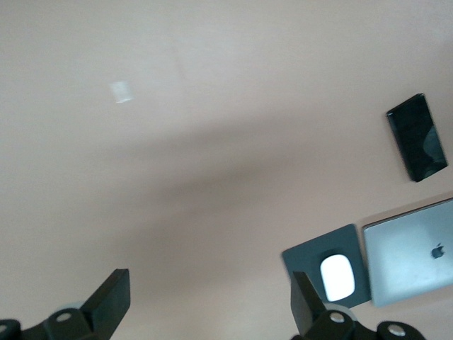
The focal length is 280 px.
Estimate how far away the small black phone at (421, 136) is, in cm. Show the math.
Actual size: about 7.7 cm
Edge pixels: (398, 145), (436, 131)
Size in the image = sqrt((436 - 398)^2 + (145 - 131)^2) = 40 px
Depth = focal length * actual size / size in the image = 280 * 7.7 / 40 = 53.9 cm
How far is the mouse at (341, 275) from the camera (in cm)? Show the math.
Actual size: about 6.4 cm
Edge pixels: (323, 280), (352, 273)
Size in the image = sqrt((352 - 323)^2 + (280 - 273)^2) = 30 px
Depth = focal length * actual size / size in the image = 280 * 6.4 / 30 = 59.7 cm
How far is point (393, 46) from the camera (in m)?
0.459
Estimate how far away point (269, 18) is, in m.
0.424
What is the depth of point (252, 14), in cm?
41.9
